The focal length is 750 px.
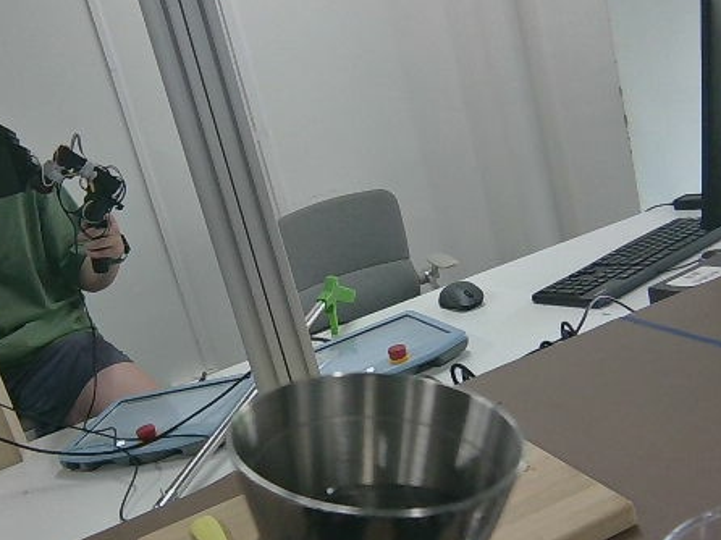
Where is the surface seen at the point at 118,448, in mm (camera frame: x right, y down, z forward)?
(-357, 264, 1083)

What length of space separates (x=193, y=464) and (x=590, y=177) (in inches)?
77.57

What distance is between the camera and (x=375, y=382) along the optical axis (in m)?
0.208

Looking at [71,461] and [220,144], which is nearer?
[220,144]

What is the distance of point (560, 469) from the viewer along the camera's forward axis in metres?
0.577

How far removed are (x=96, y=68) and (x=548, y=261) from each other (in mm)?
1645

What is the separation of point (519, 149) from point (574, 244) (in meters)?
1.219

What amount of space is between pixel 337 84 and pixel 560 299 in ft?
5.493

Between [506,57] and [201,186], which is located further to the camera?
[506,57]

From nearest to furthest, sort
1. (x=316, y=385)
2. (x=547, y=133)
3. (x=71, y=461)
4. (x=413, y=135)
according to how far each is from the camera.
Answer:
1. (x=316, y=385)
2. (x=71, y=461)
3. (x=547, y=133)
4. (x=413, y=135)

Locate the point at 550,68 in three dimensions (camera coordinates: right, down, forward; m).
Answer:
(0.629, -0.668, 2.577)

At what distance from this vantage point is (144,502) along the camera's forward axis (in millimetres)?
964

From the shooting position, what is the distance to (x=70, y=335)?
1560 mm

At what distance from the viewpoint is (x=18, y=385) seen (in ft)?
4.873

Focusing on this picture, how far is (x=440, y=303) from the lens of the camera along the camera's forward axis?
146.0cm

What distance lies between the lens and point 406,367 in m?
1.112

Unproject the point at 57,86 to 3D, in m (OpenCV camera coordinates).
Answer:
(-0.978, -0.593, 2.395)

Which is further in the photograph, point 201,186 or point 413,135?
point 413,135

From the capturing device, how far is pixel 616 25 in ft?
7.706

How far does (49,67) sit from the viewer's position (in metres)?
2.380

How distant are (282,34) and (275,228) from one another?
2.121 meters

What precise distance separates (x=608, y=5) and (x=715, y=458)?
6.701ft

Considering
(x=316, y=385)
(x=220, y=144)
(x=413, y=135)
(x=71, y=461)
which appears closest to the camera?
(x=316, y=385)
